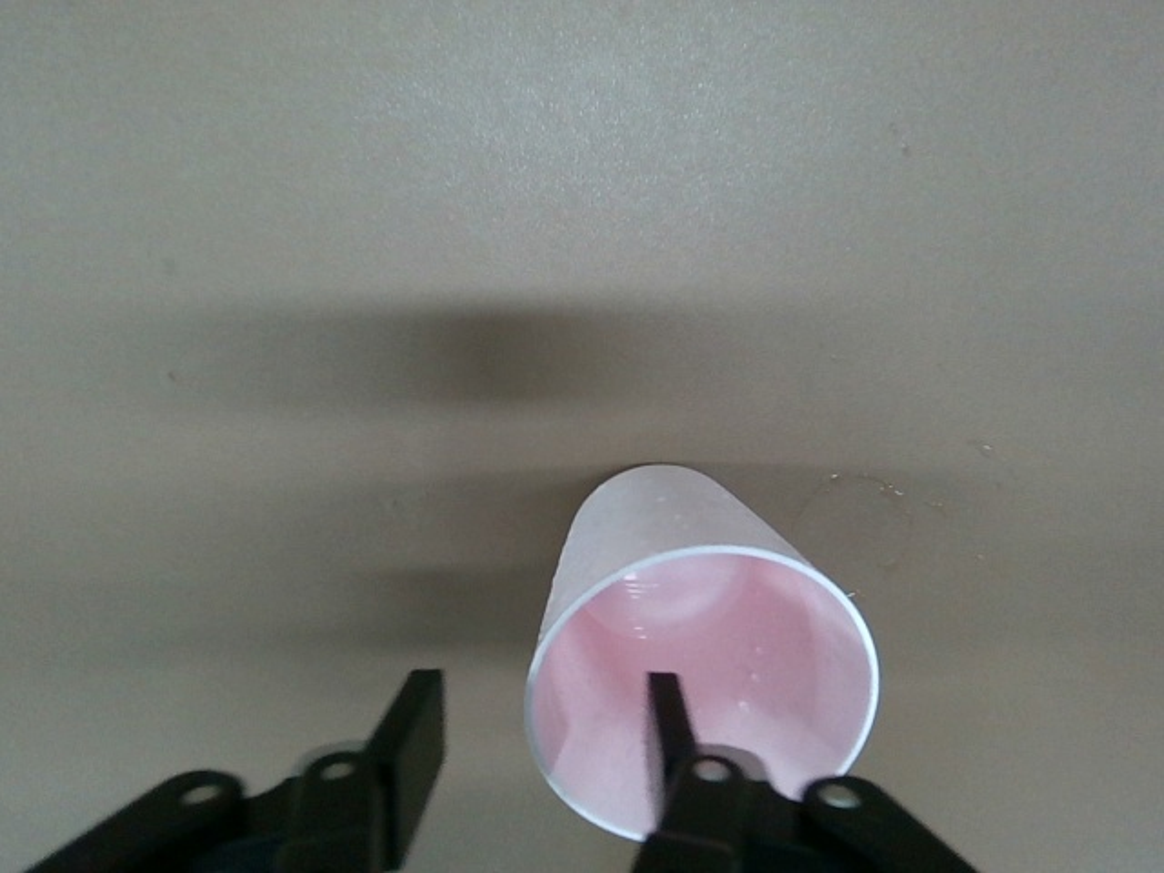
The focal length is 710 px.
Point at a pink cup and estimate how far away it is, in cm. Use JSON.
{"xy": [673, 581], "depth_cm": 22.5}
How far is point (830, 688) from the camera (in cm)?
16.8
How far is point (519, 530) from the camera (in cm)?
22.4
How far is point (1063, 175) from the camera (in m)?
0.201
